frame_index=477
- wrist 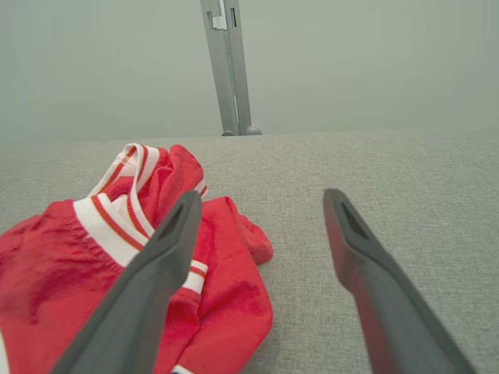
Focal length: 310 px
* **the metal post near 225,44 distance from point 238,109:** 6.0 in
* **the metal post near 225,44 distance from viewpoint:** 25.5 in
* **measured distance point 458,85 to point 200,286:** 28.0 in
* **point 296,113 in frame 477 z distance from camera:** 28.6 in
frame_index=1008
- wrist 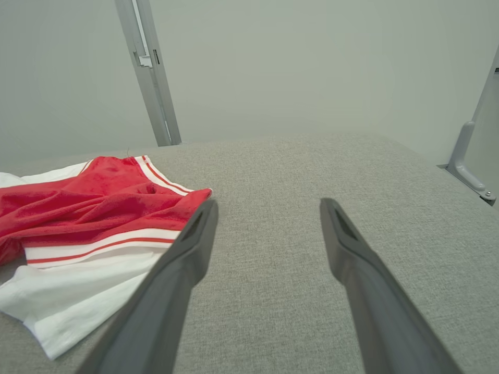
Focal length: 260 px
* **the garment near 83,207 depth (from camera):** 9.7 in
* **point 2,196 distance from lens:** 9.9 in
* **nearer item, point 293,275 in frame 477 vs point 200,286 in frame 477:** Point 200,286 in frame 477
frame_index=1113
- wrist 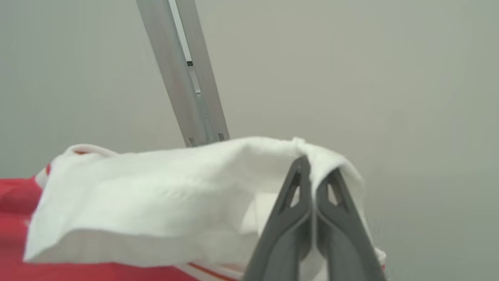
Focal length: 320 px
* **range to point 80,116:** 22.2 in
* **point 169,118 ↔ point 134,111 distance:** 2.2 in
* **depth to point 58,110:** 22.4 in
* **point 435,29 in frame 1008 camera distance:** 26.2 in
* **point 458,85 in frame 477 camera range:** 24.8 in
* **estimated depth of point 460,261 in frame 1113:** 21.5 in
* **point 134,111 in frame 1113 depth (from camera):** 21.1 in
